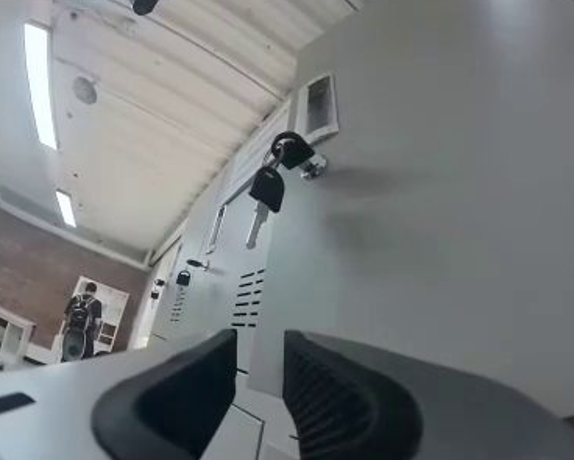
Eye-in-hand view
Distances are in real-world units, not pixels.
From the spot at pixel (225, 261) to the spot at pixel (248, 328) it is 0.137 metres.
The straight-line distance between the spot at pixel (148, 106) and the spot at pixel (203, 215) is 1.559 metres.
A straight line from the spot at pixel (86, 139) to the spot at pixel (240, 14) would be 1.944 metres long.
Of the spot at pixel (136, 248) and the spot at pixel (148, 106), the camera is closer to the spot at pixel (148, 106).
